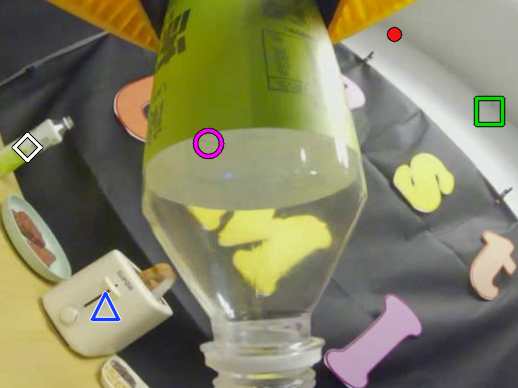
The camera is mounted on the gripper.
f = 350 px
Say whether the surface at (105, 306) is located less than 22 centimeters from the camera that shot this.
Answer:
no
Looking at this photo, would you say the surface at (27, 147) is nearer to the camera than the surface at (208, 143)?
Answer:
no
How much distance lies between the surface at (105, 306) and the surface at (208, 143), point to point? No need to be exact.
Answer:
53 centimeters
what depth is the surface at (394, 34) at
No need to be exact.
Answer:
157 centimeters
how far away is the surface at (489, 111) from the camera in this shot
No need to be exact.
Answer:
139 centimeters
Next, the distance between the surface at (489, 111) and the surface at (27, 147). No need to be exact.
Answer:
187 centimeters
